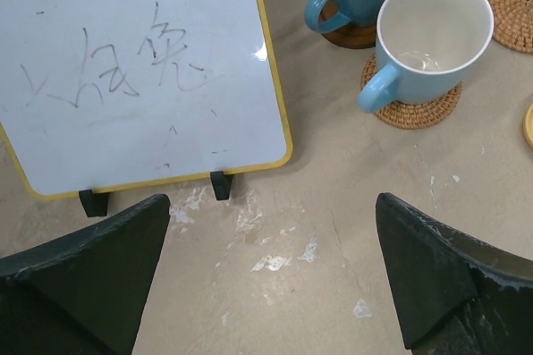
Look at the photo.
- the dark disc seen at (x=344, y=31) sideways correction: 6.9 centimeters right.
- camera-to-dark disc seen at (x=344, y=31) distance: 38.0 centimeters.
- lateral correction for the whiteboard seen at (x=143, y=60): Left.
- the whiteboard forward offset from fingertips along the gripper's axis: 19.3 centimeters.
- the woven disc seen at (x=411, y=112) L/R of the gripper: Right.
